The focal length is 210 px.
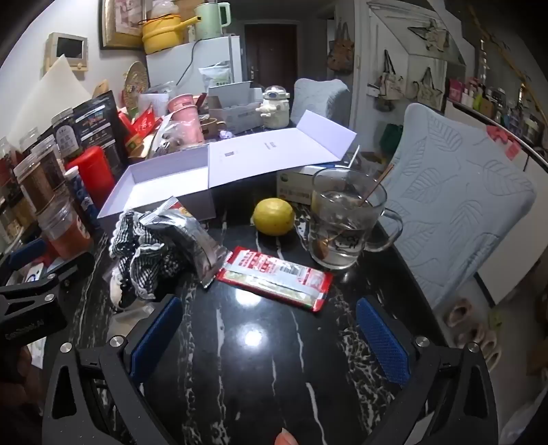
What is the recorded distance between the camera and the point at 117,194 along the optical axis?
37.1 cm

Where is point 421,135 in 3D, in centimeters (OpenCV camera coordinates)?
(41.9, -27.3, 42.6)

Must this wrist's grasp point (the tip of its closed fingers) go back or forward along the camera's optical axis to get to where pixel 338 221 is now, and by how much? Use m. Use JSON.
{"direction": "forward", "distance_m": 0.077}

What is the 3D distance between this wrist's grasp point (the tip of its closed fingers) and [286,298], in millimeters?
113

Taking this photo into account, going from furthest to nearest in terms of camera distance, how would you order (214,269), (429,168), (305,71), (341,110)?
(305,71), (341,110), (429,168), (214,269)

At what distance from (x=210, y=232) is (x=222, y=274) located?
89mm

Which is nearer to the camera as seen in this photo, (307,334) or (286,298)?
(307,334)

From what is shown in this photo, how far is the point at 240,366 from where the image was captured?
0.185 m

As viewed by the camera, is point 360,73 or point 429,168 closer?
point 429,168

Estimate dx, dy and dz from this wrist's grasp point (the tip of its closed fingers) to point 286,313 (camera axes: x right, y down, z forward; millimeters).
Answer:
(18, 54, 100)

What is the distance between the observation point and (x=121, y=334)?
0.163 m

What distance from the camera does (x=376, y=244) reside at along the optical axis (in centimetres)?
25.4

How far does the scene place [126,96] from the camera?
0.510 m

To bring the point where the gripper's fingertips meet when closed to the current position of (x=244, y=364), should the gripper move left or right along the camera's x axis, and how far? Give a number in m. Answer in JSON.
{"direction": "left", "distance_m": 0.027}

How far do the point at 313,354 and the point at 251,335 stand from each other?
7.0 centimetres

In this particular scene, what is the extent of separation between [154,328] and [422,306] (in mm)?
296

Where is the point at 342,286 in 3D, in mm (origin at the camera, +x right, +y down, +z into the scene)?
(92, 67, 251)

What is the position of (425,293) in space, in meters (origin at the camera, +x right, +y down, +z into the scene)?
(0.377, 0.145, 0.393)

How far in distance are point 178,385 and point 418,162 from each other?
67.5 centimetres

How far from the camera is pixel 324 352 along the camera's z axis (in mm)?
192

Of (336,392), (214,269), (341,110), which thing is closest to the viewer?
(336,392)

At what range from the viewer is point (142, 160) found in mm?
467

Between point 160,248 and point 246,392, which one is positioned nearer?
point 246,392

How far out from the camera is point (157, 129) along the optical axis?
19.99 inches

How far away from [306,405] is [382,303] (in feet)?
0.499

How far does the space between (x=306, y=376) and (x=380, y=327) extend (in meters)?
0.140

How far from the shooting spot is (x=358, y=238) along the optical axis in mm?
217
